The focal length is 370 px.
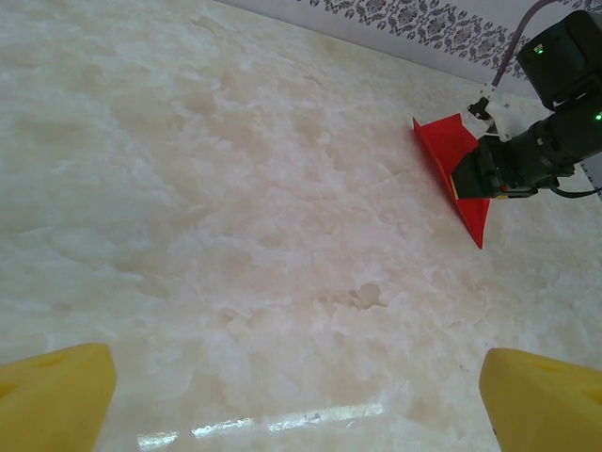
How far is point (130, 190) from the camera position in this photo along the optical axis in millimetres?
331

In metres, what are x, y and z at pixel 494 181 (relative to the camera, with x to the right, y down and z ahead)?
(0.226, -0.054, 0.418)

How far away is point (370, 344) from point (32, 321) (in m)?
0.279

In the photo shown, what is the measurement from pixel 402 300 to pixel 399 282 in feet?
0.071

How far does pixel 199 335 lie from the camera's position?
0.298 m

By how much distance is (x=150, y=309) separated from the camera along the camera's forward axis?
293mm

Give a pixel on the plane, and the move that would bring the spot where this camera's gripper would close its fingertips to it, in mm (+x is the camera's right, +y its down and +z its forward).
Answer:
(446, 139), offset (194, -149, 382)

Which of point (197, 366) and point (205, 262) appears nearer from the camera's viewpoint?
point (197, 366)

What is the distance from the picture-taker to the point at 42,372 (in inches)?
2.92

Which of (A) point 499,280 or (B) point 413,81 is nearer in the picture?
(A) point 499,280

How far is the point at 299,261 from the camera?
0.368 metres

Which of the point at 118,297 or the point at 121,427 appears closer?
the point at 121,427

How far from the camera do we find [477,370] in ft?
1.288

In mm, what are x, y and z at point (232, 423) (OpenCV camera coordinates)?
(-47, 147, 278)

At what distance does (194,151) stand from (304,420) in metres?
0.272

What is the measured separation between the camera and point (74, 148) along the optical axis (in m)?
0.329

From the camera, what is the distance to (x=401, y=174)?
0.493 metres

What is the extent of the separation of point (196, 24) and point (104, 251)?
0.326 metres
